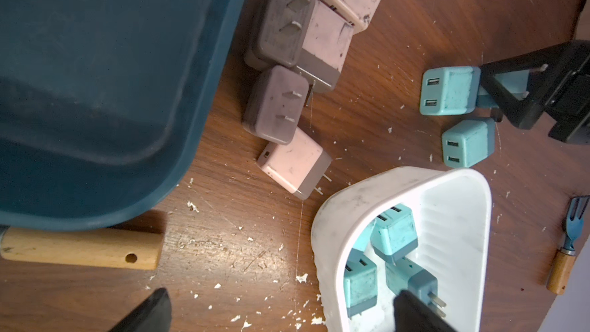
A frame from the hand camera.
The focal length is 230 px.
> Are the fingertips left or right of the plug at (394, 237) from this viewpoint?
left
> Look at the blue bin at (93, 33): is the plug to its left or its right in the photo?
right
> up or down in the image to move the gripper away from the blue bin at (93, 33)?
down
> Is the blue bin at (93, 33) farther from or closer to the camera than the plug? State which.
closer
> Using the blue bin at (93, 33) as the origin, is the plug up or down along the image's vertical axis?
down
